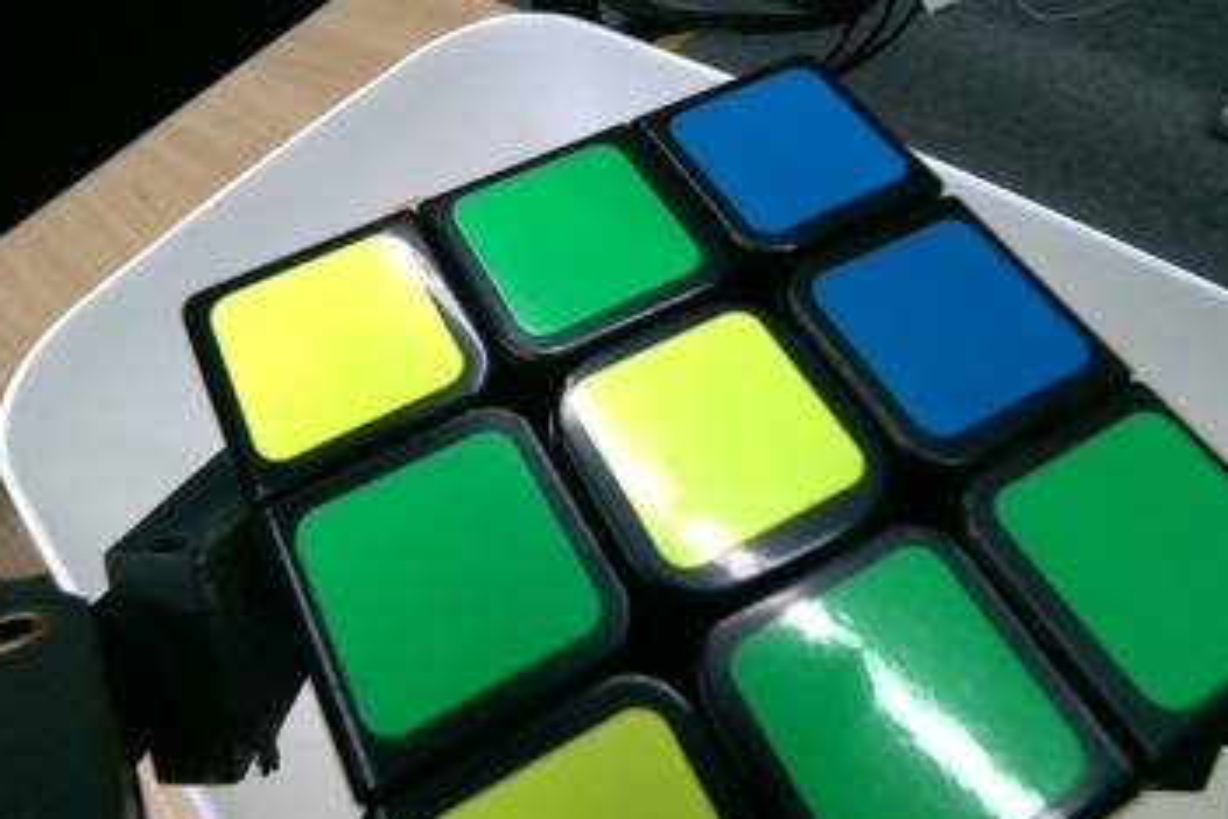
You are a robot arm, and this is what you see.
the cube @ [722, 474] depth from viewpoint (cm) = 6.6
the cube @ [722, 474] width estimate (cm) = 2.3
